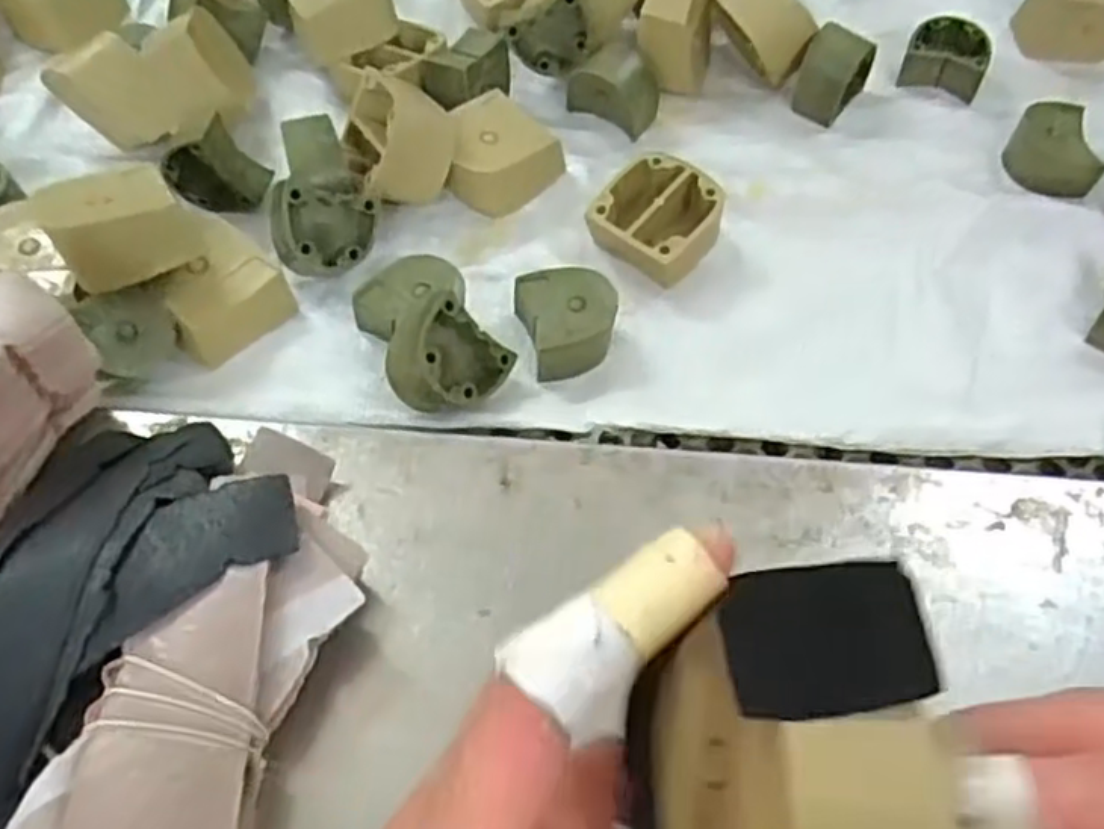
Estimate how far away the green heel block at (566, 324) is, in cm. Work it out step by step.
Edges: (565, 266), (565, 379)
Actual size ≈ 5.1 cm
Apparent size = 379 − 266 = 113 px
Focal length ≈ 970 px
Distance from the camera = focal length × actual size / apparent size = 970 × 5.1 / 113 = 43.8 cm
